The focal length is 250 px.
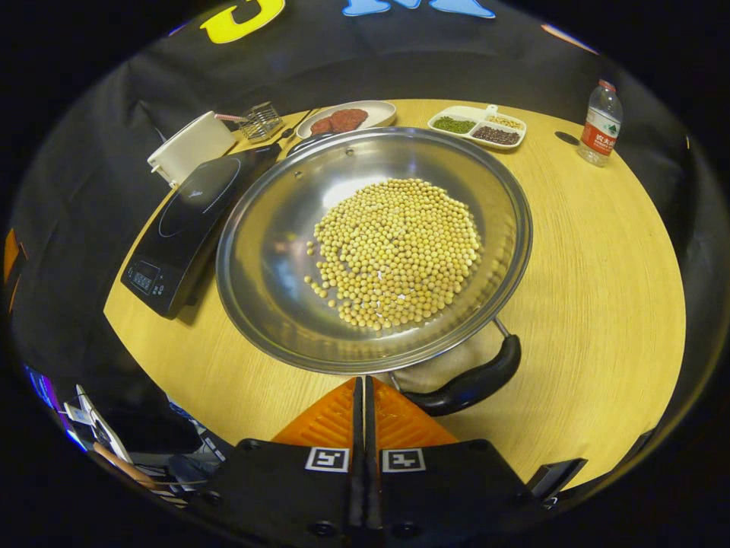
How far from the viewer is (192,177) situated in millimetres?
398

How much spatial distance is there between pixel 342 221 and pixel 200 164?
0.478 meters

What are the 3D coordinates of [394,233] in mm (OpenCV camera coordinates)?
(28, -45, 232)

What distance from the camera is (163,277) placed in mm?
256

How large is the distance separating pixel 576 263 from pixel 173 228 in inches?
22.15

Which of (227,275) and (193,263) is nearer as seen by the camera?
(227,275)

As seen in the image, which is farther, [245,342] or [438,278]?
[245,342]

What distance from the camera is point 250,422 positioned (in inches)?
7.45

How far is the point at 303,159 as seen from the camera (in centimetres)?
24.4

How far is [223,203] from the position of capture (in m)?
0.299

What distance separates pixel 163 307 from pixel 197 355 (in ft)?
0.274

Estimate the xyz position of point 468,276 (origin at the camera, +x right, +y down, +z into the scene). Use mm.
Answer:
(87, 2, 191)

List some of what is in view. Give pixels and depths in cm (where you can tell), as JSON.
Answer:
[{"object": "black induction cooktop", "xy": [182, 228], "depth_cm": 30.0}, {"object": "steel pot", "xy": [280, 251], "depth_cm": 23.8}, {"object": "wooden table", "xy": [607, 251]}]

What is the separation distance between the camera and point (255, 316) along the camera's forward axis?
17.5 cm

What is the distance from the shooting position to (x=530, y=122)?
324 mm

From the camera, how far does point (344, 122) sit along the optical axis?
1.312 ft

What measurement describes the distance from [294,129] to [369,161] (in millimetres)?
392
